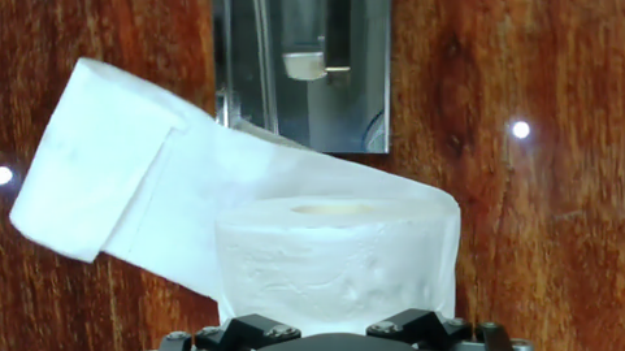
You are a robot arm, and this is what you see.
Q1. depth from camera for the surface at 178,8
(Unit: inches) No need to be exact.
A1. about 14 inches

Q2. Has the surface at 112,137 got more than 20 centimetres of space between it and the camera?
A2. yes

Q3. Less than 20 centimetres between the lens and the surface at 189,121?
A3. no

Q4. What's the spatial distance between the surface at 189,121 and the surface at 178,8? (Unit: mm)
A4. about 67 millimetres

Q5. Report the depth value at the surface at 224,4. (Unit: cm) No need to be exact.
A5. about 35 centimetres

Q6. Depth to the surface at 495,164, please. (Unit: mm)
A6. about 348 millimetres

